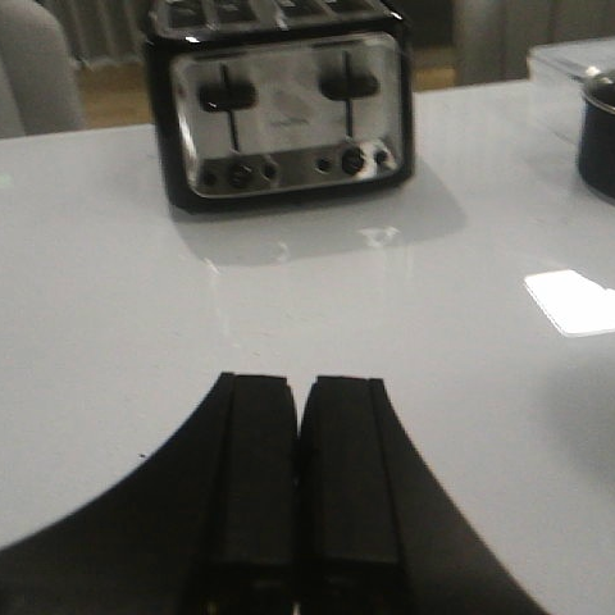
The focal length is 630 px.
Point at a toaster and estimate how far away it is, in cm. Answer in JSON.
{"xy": [282, 96], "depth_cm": 59.6}
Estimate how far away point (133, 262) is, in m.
0.60
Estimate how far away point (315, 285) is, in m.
0.54
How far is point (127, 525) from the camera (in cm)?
7.2
